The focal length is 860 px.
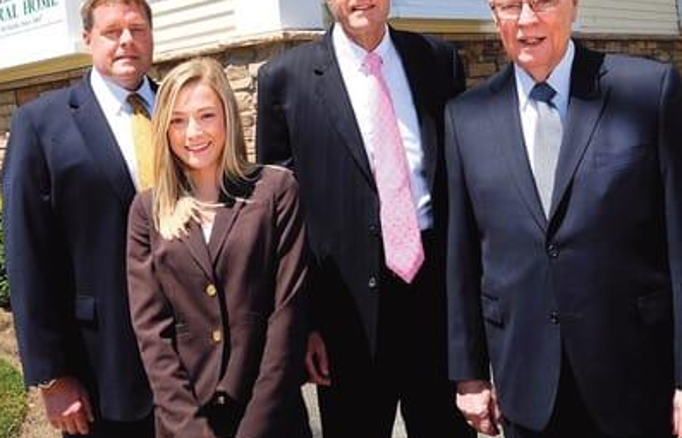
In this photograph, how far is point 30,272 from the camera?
254 cm

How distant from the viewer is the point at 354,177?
273 cm

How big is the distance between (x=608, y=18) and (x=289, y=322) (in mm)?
8924

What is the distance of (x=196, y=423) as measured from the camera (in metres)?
2.25

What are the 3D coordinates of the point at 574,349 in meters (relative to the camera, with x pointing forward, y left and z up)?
(2.34, -0.61, -0.34)

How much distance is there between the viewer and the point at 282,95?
9.17 ft

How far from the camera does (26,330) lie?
2.53 metres

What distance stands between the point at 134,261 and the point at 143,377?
476mm

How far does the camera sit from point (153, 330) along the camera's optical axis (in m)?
2.31

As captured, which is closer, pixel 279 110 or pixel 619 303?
pixel 619 303

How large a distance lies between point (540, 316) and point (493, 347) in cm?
18

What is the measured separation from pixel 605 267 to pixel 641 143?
33cm

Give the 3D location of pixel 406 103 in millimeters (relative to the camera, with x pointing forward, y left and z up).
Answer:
(2806, -211, 374)

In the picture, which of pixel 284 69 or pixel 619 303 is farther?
pixel 284 69

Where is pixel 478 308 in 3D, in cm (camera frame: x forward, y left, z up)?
(247, -38, -25)

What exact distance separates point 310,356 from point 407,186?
2.04ft

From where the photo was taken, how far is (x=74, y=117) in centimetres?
261

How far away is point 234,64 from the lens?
6.22 metres

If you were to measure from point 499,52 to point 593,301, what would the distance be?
236 inches

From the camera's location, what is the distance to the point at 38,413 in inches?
191

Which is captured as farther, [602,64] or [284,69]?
[284,69]
